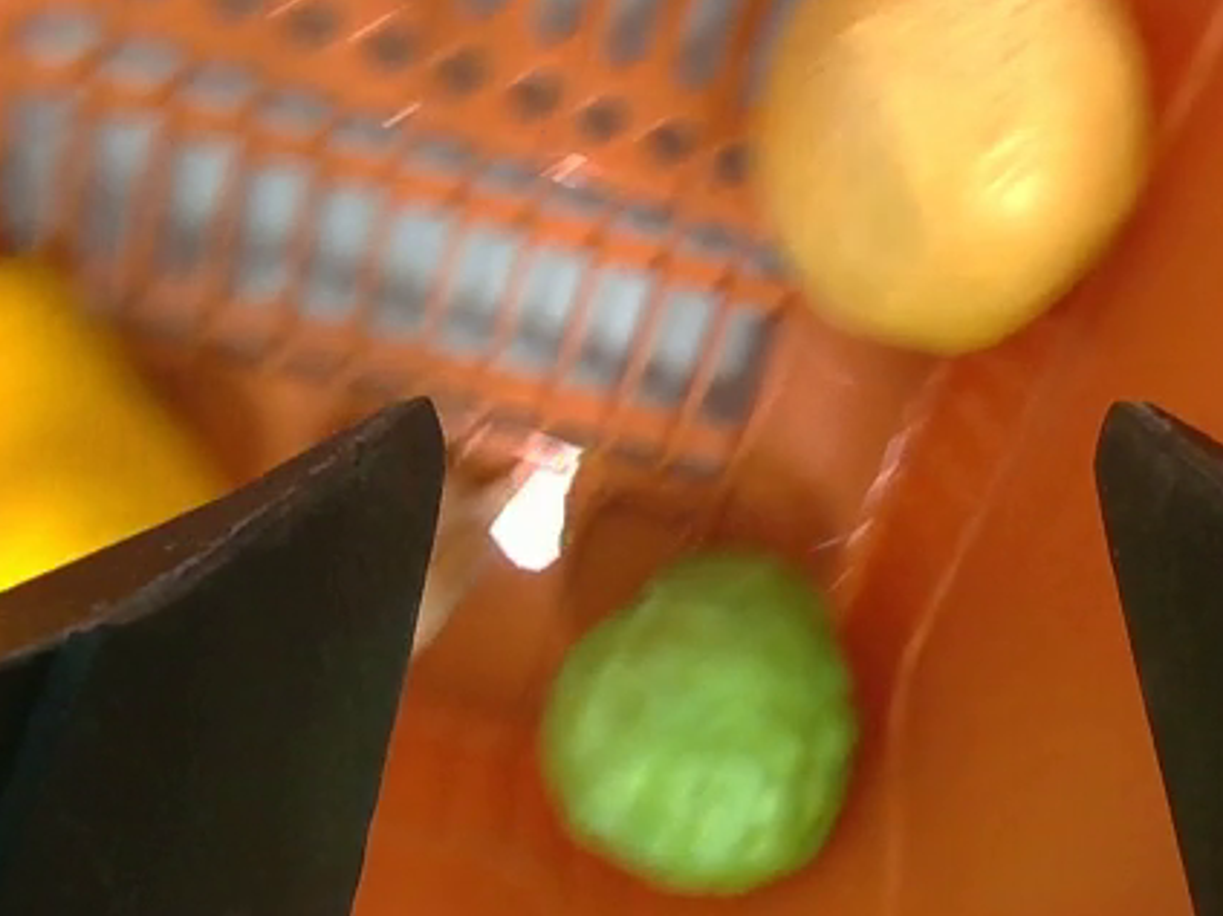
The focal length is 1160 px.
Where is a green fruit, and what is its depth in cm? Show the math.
Location: (701, 726)
Edge pixels: (698, 556), (698, 891)
Size in pixels = 891 - 556 = 335 px
Actual size ≈ 7.3 cm
Depth = focal length × actual size / size in pixels = 1160 × 7.3 / 335 = 25.3 cm
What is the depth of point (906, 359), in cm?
28.5
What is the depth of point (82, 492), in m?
0.24
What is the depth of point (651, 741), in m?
0.25
